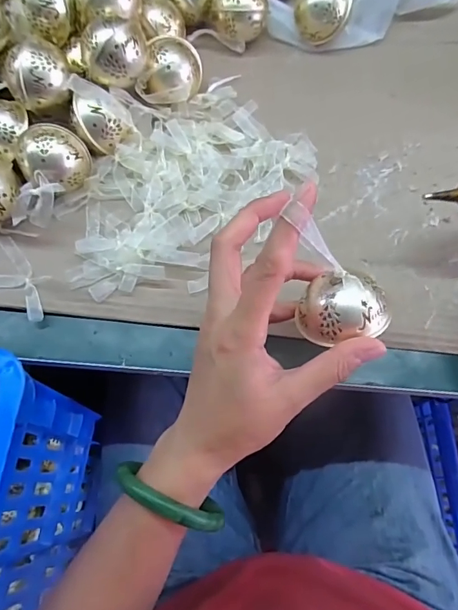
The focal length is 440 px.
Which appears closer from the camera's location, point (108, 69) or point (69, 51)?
point (108, 69)

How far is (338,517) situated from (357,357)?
0.281 metres

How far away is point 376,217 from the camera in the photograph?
38.9 centimetres

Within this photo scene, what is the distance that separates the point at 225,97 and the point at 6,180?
21.6cm

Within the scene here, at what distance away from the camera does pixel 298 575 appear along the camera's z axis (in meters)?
0.392

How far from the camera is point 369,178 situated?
1.326 feet

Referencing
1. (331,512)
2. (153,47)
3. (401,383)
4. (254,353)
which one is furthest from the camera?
(331,512)

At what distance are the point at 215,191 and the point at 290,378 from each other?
20.4 cm

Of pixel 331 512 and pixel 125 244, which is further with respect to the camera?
pixel 331 512

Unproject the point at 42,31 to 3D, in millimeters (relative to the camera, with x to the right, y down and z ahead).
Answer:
(-161, -237, 384)

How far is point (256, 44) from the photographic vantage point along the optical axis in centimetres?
46.5

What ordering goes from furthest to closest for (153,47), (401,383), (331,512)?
(331,512) > (153,47) > (401,383)

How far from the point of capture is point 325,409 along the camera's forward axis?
0.936 m

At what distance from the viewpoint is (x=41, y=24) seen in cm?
38.0

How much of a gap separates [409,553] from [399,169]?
372mm

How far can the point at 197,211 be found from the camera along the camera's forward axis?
39.1cm

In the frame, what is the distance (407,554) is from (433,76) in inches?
18.81

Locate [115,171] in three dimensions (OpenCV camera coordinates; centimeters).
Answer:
(-10.1, -12.0, 39.5)

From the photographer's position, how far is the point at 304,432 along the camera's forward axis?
36.83 inches

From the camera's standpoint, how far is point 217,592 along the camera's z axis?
0.392 meters

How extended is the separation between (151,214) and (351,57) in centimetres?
27.5

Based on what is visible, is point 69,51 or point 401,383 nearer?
point 401,383

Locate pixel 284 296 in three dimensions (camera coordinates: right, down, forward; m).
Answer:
(0.039, -0.006, 0.312)
